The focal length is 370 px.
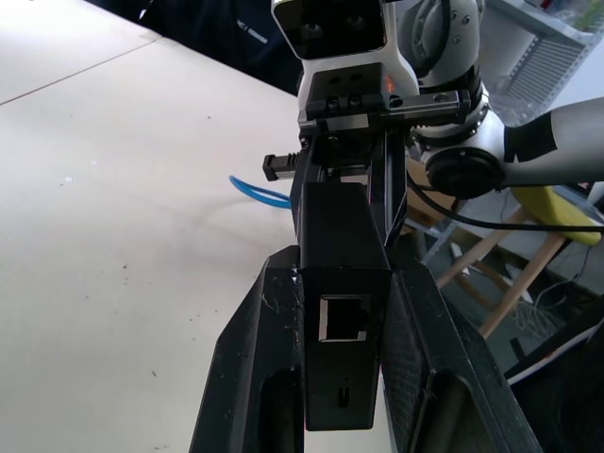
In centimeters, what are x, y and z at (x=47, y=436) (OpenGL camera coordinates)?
(-11.8, -9.6, -17.0)

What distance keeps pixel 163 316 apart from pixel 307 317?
0.191m

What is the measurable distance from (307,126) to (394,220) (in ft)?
0.213

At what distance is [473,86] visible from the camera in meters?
0.259

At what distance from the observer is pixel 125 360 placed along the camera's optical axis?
0.211 meters

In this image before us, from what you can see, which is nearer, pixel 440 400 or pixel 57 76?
pixel 440 400

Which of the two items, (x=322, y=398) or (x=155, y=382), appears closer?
(x=322, y=398)

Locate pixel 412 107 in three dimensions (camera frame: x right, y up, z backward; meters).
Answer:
(0.046, 0.050, -0.154)

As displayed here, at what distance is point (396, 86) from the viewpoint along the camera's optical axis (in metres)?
0.178

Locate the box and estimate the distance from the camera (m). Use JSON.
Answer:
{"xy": [342, 283], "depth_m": 0.077}

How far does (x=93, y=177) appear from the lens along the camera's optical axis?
312mm

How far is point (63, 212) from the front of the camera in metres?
0.270

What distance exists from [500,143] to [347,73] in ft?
0.672

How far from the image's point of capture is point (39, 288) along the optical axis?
8.68 inches

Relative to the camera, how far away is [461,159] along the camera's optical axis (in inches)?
11.85

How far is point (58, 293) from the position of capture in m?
0.223

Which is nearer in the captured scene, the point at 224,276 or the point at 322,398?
the point at 322,398
